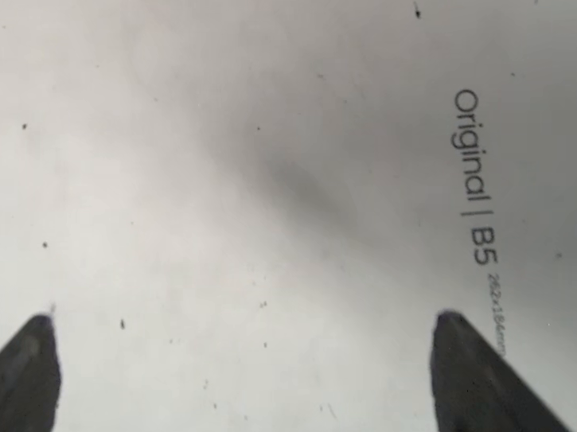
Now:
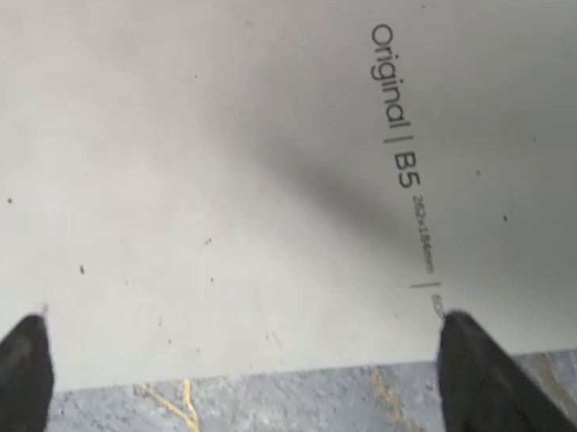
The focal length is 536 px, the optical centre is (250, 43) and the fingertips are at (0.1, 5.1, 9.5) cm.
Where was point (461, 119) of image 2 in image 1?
[545, 198]
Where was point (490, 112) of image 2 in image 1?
out of view
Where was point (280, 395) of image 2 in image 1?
out of view
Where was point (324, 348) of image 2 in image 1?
[382, 423]
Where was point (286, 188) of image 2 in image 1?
[351, 254]
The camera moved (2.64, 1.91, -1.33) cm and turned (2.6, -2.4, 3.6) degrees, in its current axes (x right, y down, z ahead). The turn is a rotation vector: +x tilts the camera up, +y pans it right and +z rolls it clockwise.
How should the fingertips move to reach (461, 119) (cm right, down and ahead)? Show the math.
Same point in image 1: (545, 198)
Lens distortion: small
Without the rotation = (545, 198) rotated by (-2.6, 2.4, -3.6) degrees = (590, 209)
Shift in x = 590 - 461 = 129 px
Pixels from centre = 590 - 250 = 340 px
Depth = (focal length * move right - pixels from centre * move ahead) / shift = (536 * 2.64 - 340 * (-1.33)) / 129 = (1415.04 - (-452.2)) / 129 = 1867.24 / 129 = 14.5 cm
Right of the camera ≈ 5.7 cm
Down from the camera ≈ 1.9 cm
Offset = (right, down, depth) - fingertips = (5.7, 1.9, 14.5) - (0.1, 5.1, 9.5) = (5.6, -3.2, 5.0) cm
Is that point where the fingertips would close? no
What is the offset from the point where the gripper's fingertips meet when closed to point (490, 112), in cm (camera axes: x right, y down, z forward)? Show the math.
Same point in image 1: out of view, so can't triangulate
Depth ≈ 14.8 cm
Right of the camera = (x - centre x) * depth / focal length = (490 - 250) * 14.8 / 536 = 6.6 cm
Down from the camera = (y - centre y) * depth / focal length = (112 - 43) * 14.8 / 536 = 1.9 cm
Offset = (right, down, depth) - fingertips = (6.6, 1.9, 14.8) - (0.1, 5.1, 9.5) = (6.5, -3.2, 5.3) cm
Is that point where the fingertips would close? no
